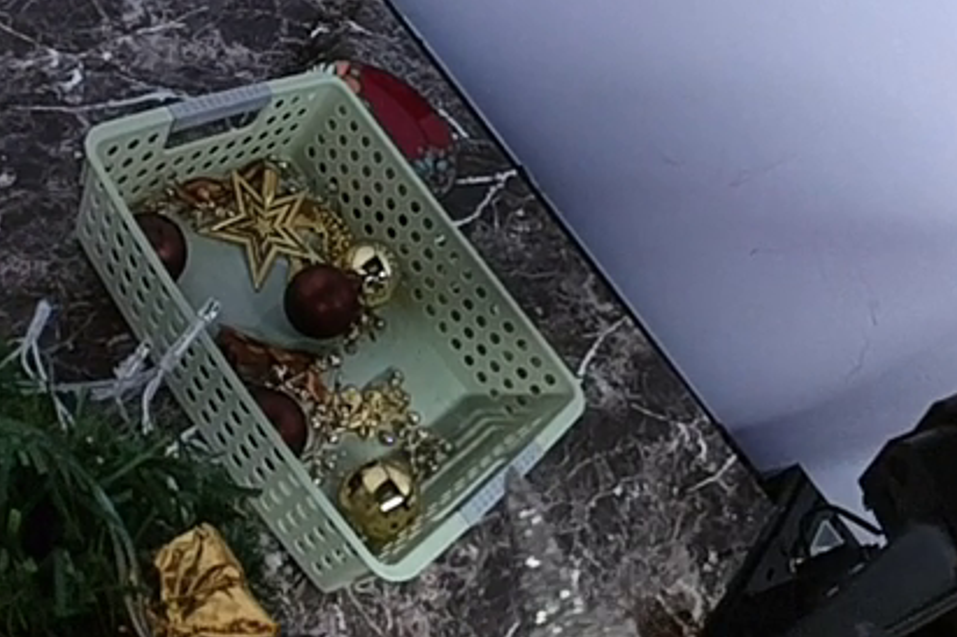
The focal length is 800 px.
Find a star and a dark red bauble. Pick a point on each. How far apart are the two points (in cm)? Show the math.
Star: pixel (265, 222), depth ≈ 52.5 cm
Dark red bauble: pixel (324, 296), depth ≈ 48.2 cm
Offset in the image plane ≈ 7.4 cm
Depth offset = 52.5 - 48.2 = 4.3 cm
Total distance = √(offset in the image plane² + depth offset²) = √(7.4² + 4.3²) = 8.6 cm
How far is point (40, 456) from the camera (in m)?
0.113
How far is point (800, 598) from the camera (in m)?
0.550
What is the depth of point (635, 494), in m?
0.617
